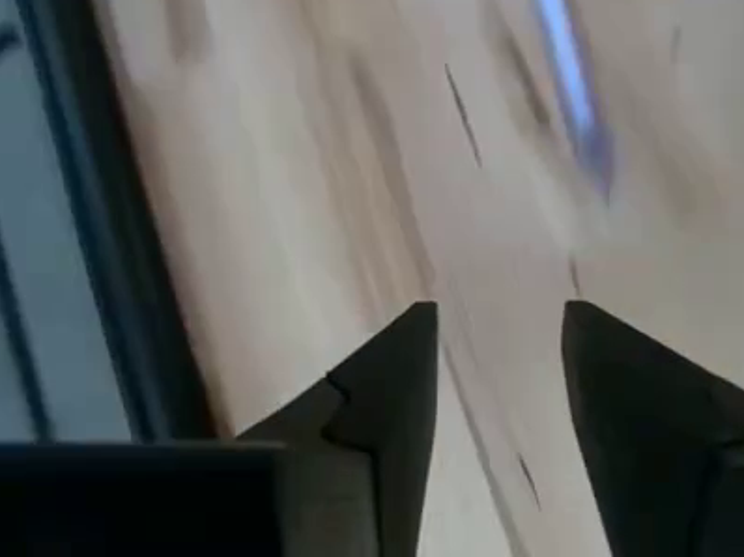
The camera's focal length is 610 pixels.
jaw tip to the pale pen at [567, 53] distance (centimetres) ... 9
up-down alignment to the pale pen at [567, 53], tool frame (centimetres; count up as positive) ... 4
